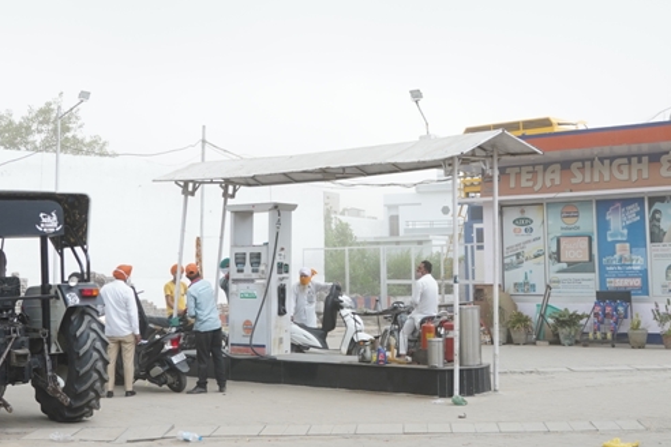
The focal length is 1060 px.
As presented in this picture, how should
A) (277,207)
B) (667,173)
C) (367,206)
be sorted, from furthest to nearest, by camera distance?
(367,206)
(667,173)
(277,207)

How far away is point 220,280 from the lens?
19.4m

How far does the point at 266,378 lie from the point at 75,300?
182 inches

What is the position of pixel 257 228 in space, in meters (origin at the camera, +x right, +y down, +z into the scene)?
(-1.23, 0.07, 16.82)

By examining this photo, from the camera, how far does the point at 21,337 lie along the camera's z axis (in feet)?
37.5

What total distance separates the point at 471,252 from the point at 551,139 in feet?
15.5

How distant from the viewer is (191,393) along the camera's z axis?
1472 cm

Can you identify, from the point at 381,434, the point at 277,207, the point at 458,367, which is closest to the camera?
the point at 381,434

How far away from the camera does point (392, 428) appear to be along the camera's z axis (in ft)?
36.1

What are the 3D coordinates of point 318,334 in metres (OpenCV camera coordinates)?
(-0.28, 1.88, 18.26)

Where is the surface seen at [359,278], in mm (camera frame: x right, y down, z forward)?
(809, 1829, 35784)

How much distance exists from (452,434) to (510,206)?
12712 mm

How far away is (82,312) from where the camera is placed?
1157cm

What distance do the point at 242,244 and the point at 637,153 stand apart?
28.0 ft

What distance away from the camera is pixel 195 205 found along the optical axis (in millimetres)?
40551

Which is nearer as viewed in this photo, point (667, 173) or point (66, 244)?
point (66, 244)

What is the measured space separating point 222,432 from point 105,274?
27.2 m

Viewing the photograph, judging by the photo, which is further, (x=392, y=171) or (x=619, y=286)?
(x=619, y=286)

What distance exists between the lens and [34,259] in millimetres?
35164

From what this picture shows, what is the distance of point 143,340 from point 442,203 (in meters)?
33.7

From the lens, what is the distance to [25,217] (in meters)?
11.5

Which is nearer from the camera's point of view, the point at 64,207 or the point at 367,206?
the point at 64,207

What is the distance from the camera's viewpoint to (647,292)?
20738mm
